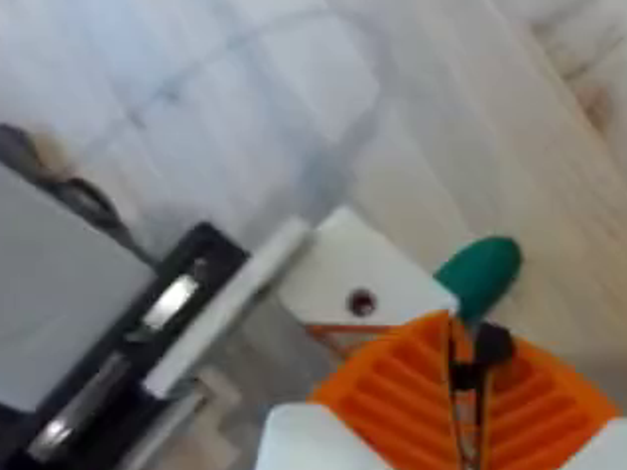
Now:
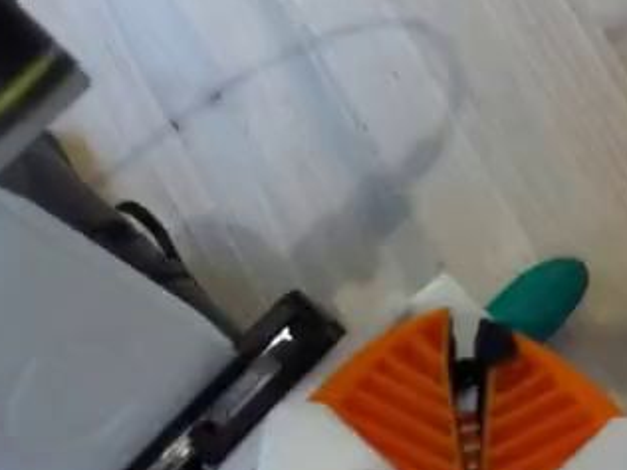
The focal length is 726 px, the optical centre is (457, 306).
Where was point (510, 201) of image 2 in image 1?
[446, 185]
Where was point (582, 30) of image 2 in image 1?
[511, 26]
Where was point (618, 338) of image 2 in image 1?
[549, 312]
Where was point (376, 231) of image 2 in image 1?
[319, 215]
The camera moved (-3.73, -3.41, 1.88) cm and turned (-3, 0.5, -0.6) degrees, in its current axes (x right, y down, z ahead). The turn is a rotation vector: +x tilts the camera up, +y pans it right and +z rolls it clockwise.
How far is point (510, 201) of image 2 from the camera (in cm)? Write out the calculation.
Match in image 1: (446, 185)
Lens distortion: small
With the camera's turn undone = (446, 185) rotated by (3, -0.5, 0.6) degrees = (441, 145)
Disparity in x = 441 - 510 = -69 px
Pixels from centre = 441 - 457 = -16 px
Depth = (focal length · move right - pixels from centre · move ahead) / disparity = (726 · (-3.73) - (-16) · 1.88) / (-69) = (-2707.98 - (-30.08)) / (-69) = -2677.9 / (-69) = 38.8 cm
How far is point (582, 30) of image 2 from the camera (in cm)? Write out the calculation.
Match in image 1: (511, 26)
Lens distortion: small
With the camera's turn undone = (511, 26) rotated by (3, -0.5, 0.6) degrees = (509, -18)
Disparity in x = 509 - 582 = -73 px
Pixels from centre = 509 - 457 = 52 px
Depth = (focal length · move right - pixels from centre · move ahead) / disparity = (726 · (-3.73) - 52 · 1.88) / (-73) = (-2707.98 - 97.76) / (-73) = -2805.74 / (-73) = 38.4 cm
